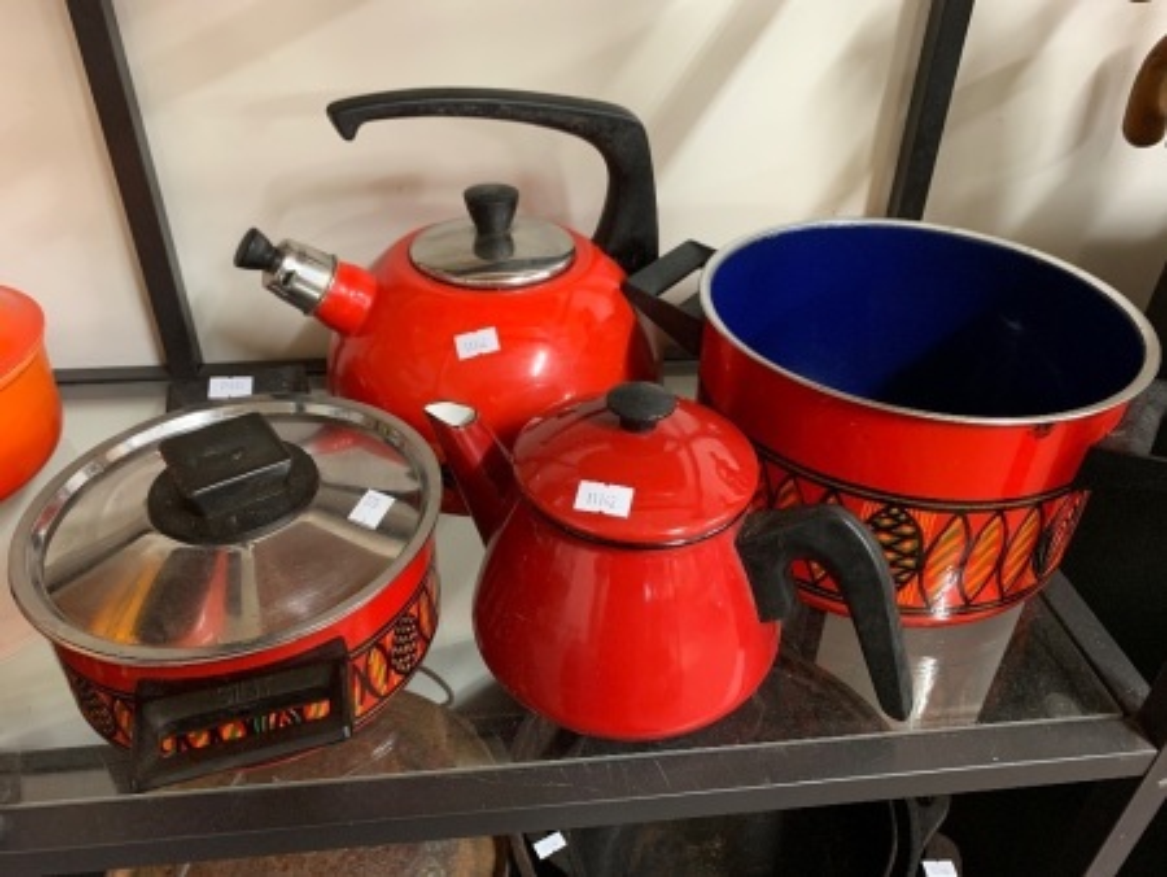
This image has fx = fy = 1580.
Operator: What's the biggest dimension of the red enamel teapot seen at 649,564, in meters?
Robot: 0.216
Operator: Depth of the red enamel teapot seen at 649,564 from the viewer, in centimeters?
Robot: 67.9
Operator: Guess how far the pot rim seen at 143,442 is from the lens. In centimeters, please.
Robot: 77.7
